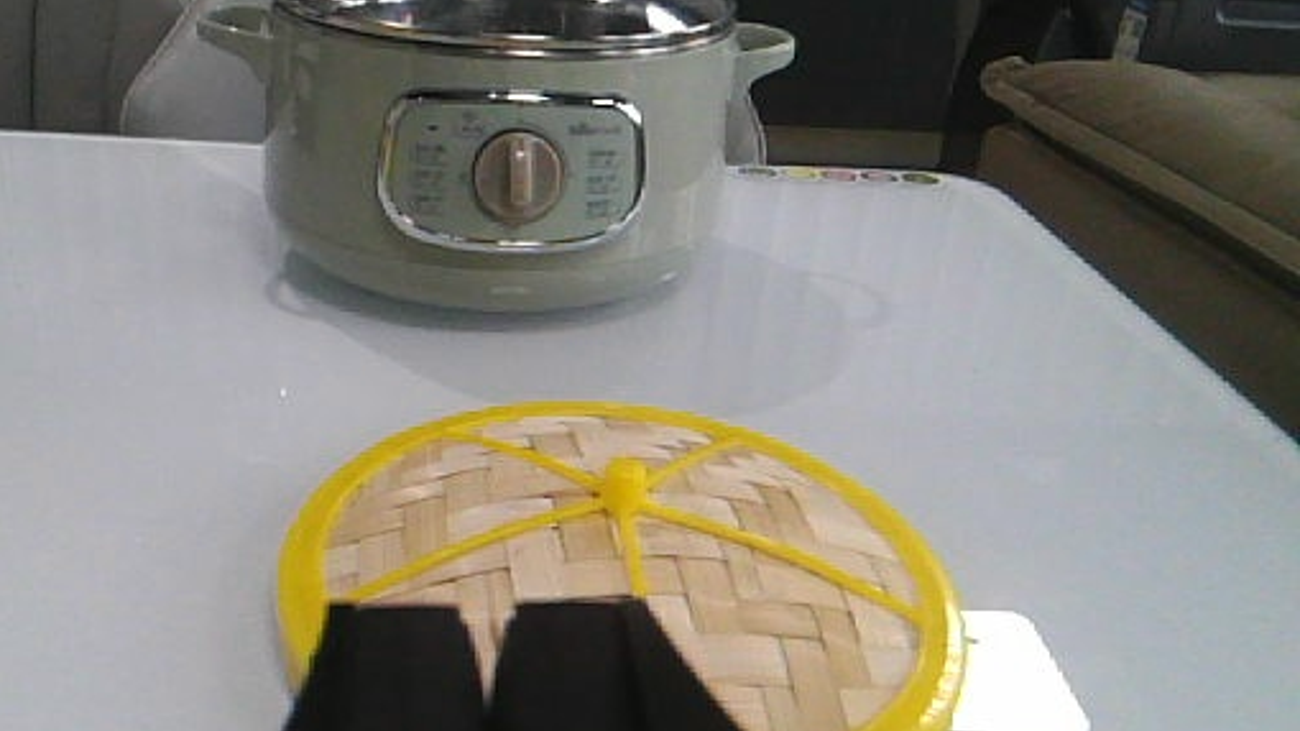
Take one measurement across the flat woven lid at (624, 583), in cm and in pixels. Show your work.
Actual size ≈ 21.7 cm
Edges: (306, 504), (963, 669)
Size in pixels = sqrt((963 - 306)^2 + (669 - 504)^2) = 677 px
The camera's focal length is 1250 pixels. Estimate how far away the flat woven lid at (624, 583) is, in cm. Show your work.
Depth = focal length * actual size / size in pixels = 1250 * 21.7 / 677 = 40.1 cm
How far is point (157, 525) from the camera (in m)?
0.46
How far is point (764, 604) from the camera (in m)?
0.38
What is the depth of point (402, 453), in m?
0.47
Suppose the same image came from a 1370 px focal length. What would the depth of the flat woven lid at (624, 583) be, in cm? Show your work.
Depth = focal length * actual size / size in pixels = 1370 * 21.7 / 677 = 43.9 cm
